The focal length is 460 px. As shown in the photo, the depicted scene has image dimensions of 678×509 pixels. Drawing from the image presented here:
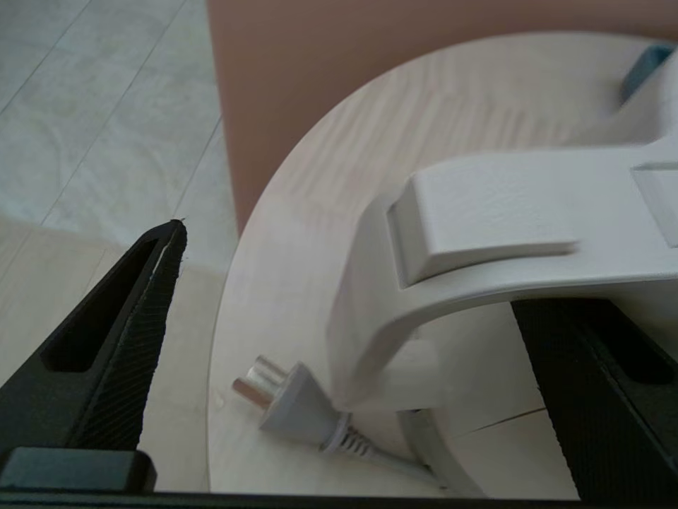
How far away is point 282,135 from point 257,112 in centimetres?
4.8

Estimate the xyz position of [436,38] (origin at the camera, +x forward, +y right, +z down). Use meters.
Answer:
(0.493, 0.102, -0.226)

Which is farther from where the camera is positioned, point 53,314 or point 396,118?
point 53,314

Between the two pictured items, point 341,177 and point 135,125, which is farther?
point 135,125

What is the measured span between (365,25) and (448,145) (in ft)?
0.761

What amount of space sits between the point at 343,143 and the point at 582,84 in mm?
218

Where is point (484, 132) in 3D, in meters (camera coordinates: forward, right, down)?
(0.357, 0.109, -0.092)

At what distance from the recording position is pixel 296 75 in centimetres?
57.2

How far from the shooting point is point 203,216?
1179 millimetres

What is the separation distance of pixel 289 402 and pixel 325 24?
0.436 m

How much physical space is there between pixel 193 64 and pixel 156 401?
3.415 feet

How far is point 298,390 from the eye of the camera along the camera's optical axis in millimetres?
217

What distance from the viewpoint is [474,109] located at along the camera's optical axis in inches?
14.46

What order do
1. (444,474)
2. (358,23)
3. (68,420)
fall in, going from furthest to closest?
(358,23)
(444,474)
(68,420)

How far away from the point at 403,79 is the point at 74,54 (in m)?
1.443

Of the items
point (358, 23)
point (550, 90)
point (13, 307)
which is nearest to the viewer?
point (550, 90)

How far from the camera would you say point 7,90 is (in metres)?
1.301

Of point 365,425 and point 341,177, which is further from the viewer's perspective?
point 341,177

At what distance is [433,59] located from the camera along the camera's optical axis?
39.2 centimetres

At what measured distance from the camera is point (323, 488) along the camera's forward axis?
0.228 meters

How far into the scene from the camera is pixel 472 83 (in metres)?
0.382

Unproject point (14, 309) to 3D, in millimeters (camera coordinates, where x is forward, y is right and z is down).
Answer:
(1007, -752, 128)

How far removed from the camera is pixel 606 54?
1.380 ft
